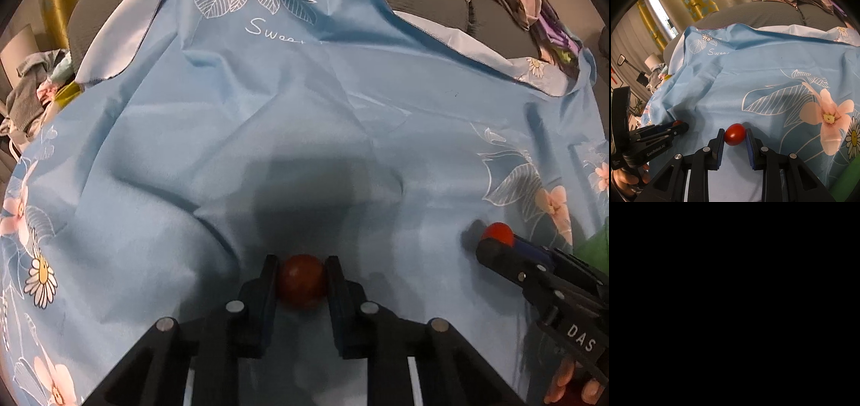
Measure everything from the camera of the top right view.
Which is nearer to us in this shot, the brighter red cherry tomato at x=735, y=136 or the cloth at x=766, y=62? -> brighter red cherry tomato
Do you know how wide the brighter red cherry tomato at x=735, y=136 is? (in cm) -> 2.9
